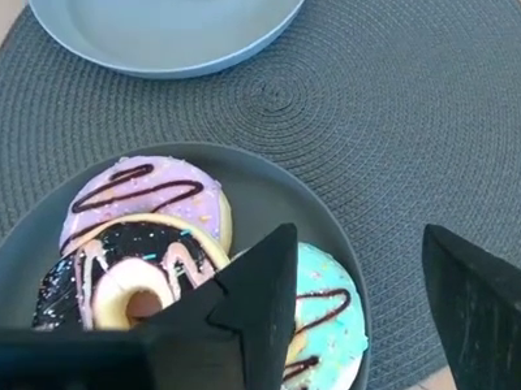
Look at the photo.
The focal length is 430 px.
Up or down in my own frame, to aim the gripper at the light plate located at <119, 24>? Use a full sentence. For pointing at the light plate located at <119, 24>, the required vertical shift in the gripper frame is up.
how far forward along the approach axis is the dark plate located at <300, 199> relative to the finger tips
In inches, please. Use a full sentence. The axial distance from the jaws to the dark plate located at <300, 199> is 4.6 inches.
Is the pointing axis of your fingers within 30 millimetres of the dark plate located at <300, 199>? No.
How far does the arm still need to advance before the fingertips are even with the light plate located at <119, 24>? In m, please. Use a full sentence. The approach depth from the fingertips to the light plate located at <119, 24> is about 0.201 metres.
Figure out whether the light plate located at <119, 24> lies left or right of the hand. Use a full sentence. To center on the light plate located at <119, 24>, the arm must translate left.
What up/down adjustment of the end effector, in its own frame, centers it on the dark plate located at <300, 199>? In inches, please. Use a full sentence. In the gripper's own frame, the vertical correction needed to align with the dark plate located at <300, 199> is 1.4 inches down.
